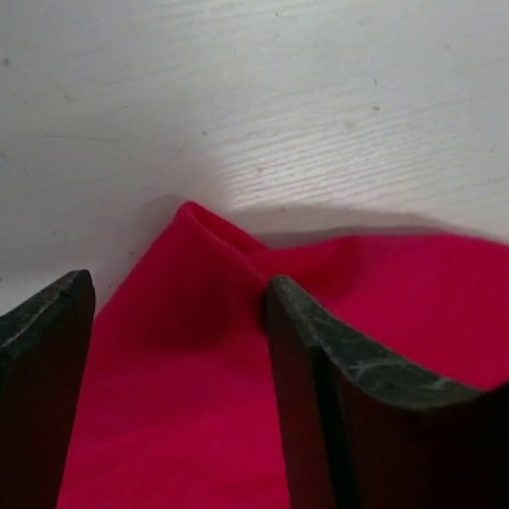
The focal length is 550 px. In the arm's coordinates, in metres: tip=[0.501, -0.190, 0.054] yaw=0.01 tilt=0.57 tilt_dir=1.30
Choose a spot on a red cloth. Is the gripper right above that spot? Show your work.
Red cloth: pixel (176, 467)
Spot straight below the gripper: (169, 261)
Offset right in the image ≈ 0.000 m
Offset up in the image ≈ -0.078 m
Image right, in the arm's axes = (cos(yaw), sin(yaw)) = (cos(0.01), sin(0.01)) = (1.000, 0.010)
Image up, in the arm's axes = (-sin(yaw), cos(yaw)) = (-0.010, 1.000)
Move = offset right × image right + offset up × image up = 0.000 × (1.000, 0.010) + (-0.078) × (-0.010, 1.000) = (0.001, -0.078) m
Target = tip + move = (0.501, -0.190) + (0.001, -0.078) = (0.502, -0.268) m
Length of the move = √(0.001² + (-0.078)²) = 0.078 m
Lined up (within 0.02 m)? 0.078 ≥ 0.02, so no
